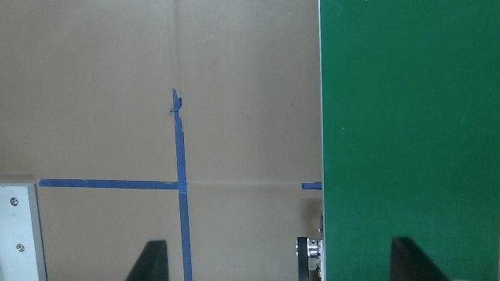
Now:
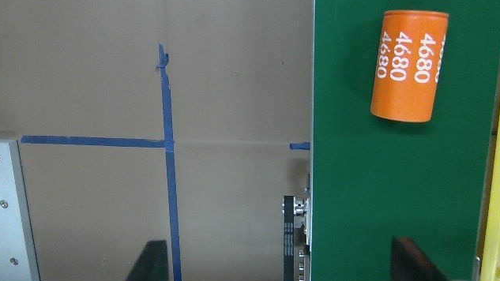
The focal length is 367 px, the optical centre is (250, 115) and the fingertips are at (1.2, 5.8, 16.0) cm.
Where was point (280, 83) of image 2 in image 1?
[290, 123]
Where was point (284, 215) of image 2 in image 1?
[298, 257]
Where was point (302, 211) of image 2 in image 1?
[316, 253]
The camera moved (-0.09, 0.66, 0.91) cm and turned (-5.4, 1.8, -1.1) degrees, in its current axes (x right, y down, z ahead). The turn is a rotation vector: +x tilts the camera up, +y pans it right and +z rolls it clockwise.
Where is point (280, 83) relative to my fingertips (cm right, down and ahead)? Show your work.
Same point in image 1: (290, 123)
Lens distortion: small
With the camera's turn undone = (290, 123) rotated by (5.4, -1.8, 1.1) degrees = (279, 89)
Shift in y = 89 − 83 = 6 px, too small to triangulate
Estimated depth ≈ 38.9 cm
Right of the camera = (x − centre x) × depth ÷ focal length = (280 − 250) × 38.9 ÷ 367 = 3.2 cm
Down from the camera = (y − centre y) × depth ÷ focal length = (83 − 115) × 38.9 ÷ 367 = -3.4 cm
From the fingertips = (right, down, depth) − fingertips = (3.2, -3.4, 38.9) − (1.2, 5.8, 16.0) = (2.0, -9.2, 22.9) cm
Would closing now pinch that exact spot? no
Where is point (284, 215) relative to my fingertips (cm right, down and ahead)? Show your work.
Same point in image 1: (298, 257)
Lens distortion: small
With the camera's turn undone = (298, 257) rotated by (5.4, -1.8, 1.1) degrees = (283, 219)
Shift in y = 219 − 215 = 4 px, too small to triangulate
Estimated depth ≈ 37.2 cm
Right of the camera = (x − centre x) × depth ÷ focal length = (284 − 250) × 37.2 ÷ 367 = 3.4 cm
Down from the camera = (y − centre y) × depth ÷ focal length = (215 − 115) × 37.2 ÷ 367 = 10.1 cm
From the fingertips = (right, down, depth) − fingertips = (3.4, 10.1, 37.2) − (1.2, 5.8, 16.0) = (2.2, 4.3, 21.2) cm
Would closing now pinch that exact spot? no
